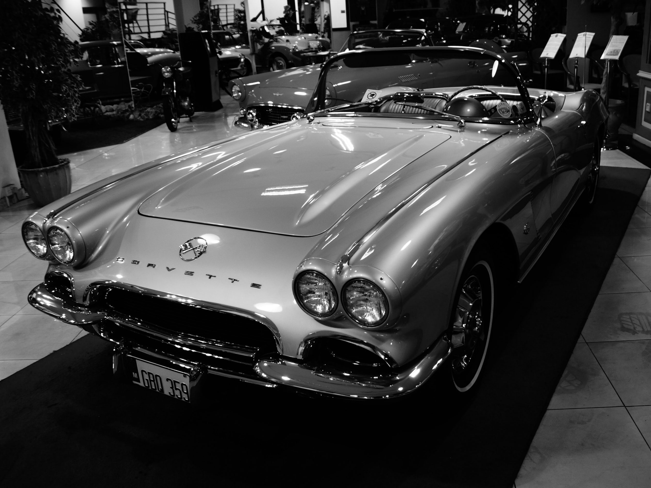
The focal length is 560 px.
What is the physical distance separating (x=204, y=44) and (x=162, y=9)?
1.13 metres

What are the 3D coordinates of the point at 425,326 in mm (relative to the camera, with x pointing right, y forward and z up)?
(292, 1628, -239)

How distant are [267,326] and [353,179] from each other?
2.38 feet

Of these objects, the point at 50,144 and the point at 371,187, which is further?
the point at 50,144

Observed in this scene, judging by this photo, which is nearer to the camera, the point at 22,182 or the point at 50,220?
the point at 50,220

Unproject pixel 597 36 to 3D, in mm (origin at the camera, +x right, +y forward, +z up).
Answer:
(4592, 9464, 3504)

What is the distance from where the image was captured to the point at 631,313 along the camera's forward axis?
2.67 m

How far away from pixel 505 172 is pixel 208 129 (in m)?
7.00

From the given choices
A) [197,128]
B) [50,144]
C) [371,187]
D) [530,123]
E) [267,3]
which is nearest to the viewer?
[371,187]

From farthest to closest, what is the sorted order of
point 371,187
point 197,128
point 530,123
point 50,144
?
point 197,128
point 50,144
point 530,123
point 371,187

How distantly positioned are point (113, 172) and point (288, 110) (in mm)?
2240

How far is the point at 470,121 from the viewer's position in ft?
8.77

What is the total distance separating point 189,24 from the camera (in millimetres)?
10447

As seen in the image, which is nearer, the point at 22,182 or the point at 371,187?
the point at 371,187

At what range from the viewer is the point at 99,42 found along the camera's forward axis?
9.21 m

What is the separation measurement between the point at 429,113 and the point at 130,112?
849cm

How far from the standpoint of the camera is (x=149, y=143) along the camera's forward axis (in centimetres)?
788

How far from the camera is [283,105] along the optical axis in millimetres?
5507

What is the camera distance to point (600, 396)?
2.10 metres

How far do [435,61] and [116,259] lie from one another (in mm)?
4547

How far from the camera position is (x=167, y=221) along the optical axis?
6.74 ft

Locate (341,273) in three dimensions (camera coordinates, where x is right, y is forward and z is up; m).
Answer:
(0.05, 1.54, -0.08)

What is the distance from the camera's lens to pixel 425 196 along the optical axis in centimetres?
189
